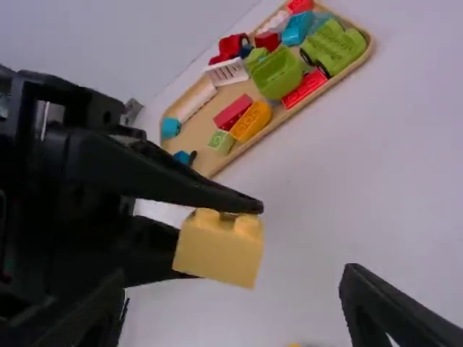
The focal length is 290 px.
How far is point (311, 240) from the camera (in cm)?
29.2
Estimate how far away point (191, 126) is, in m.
0.548
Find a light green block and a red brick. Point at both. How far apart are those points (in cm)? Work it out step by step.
Light green block: pixel (221, 142), depth ≈ 42.2 cm
Red brick: pixel (304, 87), depth ≈ 38.5 cm
Difference in the image plane ≈ 13.5 cm
Depth difference = 42.2 - 38.5 = 3.7 cm
Distance = sqrt(difference in the image plane^2 + depth difference^2) = sqrt(13.5^2 + 3.7^2) = 14.0 cm
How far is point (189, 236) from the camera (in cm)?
10.6
